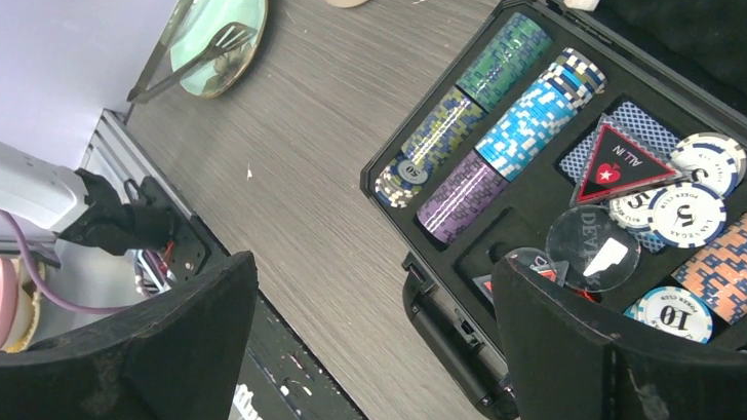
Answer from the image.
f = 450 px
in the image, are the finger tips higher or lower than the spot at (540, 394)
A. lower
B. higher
B. higher
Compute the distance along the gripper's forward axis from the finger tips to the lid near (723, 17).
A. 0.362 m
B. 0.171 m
B. 0.171 m
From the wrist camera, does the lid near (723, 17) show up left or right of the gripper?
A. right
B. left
A. right
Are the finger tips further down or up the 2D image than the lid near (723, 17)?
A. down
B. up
A. down
